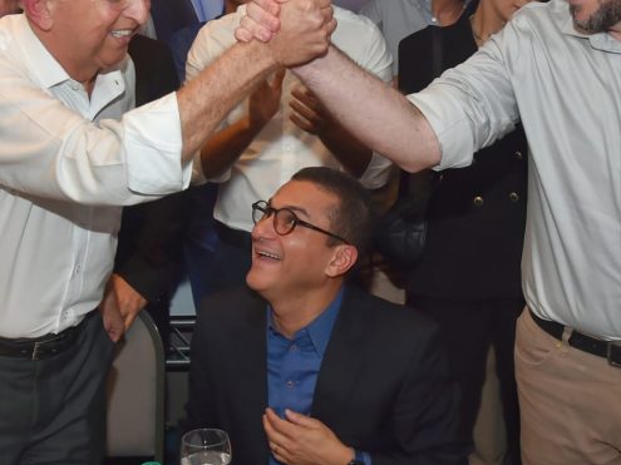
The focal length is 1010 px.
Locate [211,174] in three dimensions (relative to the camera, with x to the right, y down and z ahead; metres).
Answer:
(-0.29, -0.17, 3.00)

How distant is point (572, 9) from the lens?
2123 mm

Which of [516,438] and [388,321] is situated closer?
[388,321]

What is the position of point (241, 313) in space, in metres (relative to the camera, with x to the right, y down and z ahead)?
(-0.17, 0.20, 2.53)

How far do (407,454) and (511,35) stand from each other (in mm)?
1010

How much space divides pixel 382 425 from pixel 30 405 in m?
0.80

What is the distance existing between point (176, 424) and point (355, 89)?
2411mm

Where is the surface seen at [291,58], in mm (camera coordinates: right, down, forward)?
(-36, -335, 1926)

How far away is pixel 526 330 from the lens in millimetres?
2389

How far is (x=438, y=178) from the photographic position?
125 inches

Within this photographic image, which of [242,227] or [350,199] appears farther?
[242,227]

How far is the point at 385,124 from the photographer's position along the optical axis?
2042 millimetres

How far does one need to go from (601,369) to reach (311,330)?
0.70 m

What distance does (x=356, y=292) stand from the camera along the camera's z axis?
2.54 meters

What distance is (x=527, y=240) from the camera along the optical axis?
7.79 feet

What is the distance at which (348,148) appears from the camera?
3.00 meters

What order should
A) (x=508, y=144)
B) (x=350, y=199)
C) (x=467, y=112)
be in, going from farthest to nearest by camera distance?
(x=508, y=144) → (x=350, y=199) → (x=467, y=112)

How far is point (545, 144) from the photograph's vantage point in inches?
86.9

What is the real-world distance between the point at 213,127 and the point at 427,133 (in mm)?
479

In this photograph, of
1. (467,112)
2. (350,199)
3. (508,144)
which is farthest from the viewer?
(508,144)

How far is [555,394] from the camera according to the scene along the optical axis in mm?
2281

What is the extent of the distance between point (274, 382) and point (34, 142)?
0.91m

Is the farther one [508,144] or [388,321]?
[508,144]
